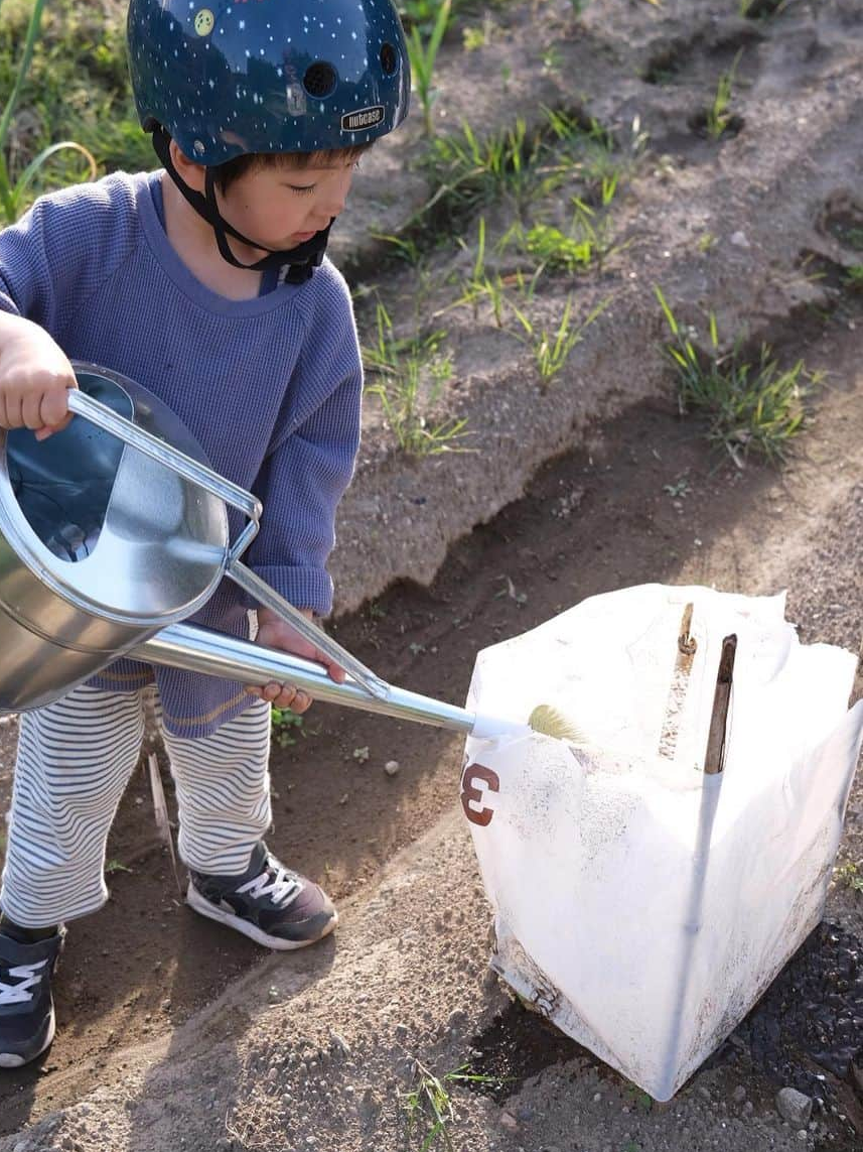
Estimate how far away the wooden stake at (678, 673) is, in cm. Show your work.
Edges: (693, 605), (666, 760)
True span ≈ 20.9 cm
Span in pixels = √((693 − 666)² + (760 − 605)²) = 157 px
Focal length ≈ 1360 px
Depth = focal length × true span / span in pixels = 1360 × 20.9 / 157 = 181.0 cm
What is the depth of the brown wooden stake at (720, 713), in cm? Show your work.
Edges: (730, 635), (712, 775)
True span ≈ 16.7 cm
Span in pixels = √((730 − 712)² + (775 − 635)²) = 141 px
Depth = focal length × true span / span in pixels = 1360 × 16.7 / 141 = 161.1 cm
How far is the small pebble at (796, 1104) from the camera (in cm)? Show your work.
Edges: (775, 1098), (811, 1115)
True span ≈ 5.5 cm
Span in pixels = √((811 − 775)² + (1115 − 1098)²) = 40 px
Depth = focal length × true span / span in pixels = 1360 × 5.5 / 40 = 187.0 cm
